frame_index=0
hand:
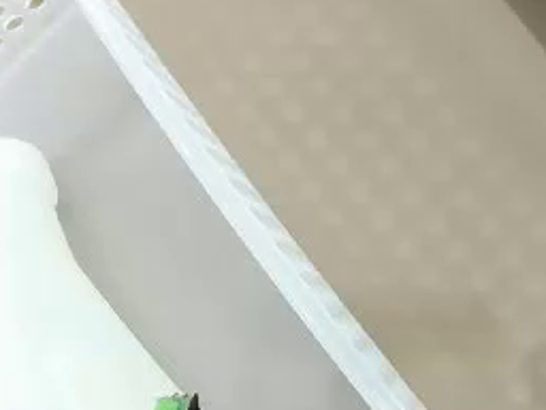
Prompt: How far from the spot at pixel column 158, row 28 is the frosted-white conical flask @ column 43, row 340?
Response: around 0.120 m

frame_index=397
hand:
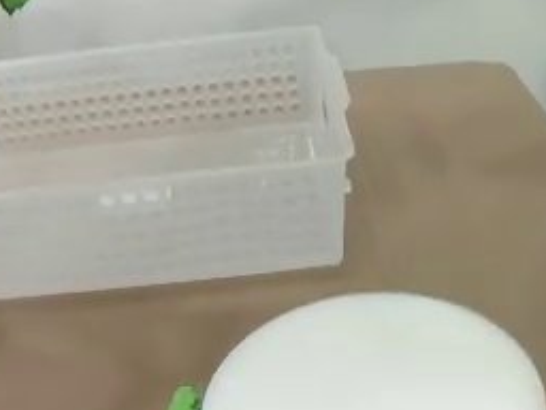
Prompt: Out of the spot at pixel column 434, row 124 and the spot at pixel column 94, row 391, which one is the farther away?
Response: the spot at pixel column 434, row 124

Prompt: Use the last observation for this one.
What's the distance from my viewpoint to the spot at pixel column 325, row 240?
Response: around 0.416 m

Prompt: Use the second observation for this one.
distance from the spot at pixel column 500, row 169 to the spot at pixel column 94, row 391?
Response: around 0.292 m

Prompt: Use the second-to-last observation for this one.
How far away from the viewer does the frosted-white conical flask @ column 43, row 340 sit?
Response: around 0.225 m

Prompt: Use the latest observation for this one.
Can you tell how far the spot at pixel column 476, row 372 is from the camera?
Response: around 0.110 m

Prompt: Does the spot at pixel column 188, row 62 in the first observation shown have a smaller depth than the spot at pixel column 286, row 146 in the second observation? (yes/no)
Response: yes

